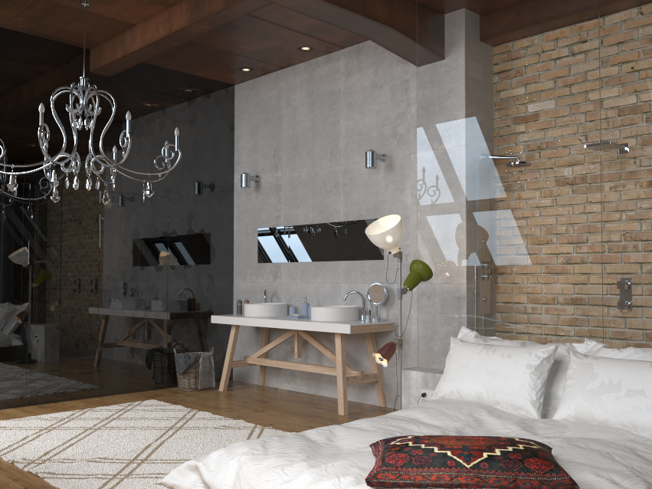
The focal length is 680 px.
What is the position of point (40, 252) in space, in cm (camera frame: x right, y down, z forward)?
(-260, 7, 629)

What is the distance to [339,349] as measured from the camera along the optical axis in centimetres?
581

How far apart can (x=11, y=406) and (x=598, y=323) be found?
16.3ft

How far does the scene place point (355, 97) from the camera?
6448mm

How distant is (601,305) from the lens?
3991mm

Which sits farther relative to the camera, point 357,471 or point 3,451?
point 3,451

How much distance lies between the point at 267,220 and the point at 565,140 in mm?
3819

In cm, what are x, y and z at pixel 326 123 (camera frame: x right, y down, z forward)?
(1, -119, 672)

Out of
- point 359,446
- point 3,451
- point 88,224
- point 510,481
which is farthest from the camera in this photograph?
point 88,224

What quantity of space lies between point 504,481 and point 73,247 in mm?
5206

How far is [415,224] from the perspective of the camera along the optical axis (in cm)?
586

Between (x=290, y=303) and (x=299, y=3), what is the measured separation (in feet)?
10.5

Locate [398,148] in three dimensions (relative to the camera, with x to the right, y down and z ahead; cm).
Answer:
(64, -85, 604)

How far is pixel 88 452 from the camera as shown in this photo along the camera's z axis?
447 centimetres

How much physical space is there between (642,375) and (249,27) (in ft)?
14.4

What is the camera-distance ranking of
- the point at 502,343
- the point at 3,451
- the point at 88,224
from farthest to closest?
the point at 88,224 > the point at 3,451 > the point at 502,343

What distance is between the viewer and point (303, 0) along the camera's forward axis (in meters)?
4.73

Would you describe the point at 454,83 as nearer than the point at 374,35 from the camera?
Yes

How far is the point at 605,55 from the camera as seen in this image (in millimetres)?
4037

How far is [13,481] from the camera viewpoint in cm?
387

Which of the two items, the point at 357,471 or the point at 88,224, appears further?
the point at 88,224

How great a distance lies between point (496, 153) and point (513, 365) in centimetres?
152

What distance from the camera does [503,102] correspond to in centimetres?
453
